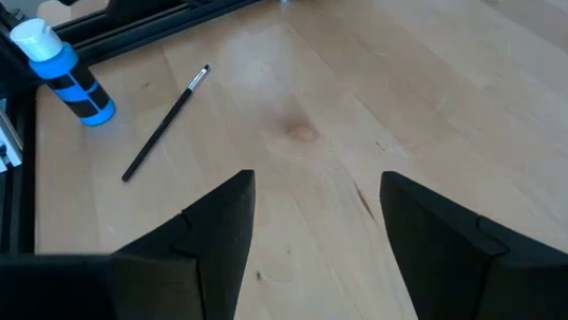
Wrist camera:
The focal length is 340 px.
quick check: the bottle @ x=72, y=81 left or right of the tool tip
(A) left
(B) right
(A)
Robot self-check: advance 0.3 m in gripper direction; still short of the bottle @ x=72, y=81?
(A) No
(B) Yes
(A)
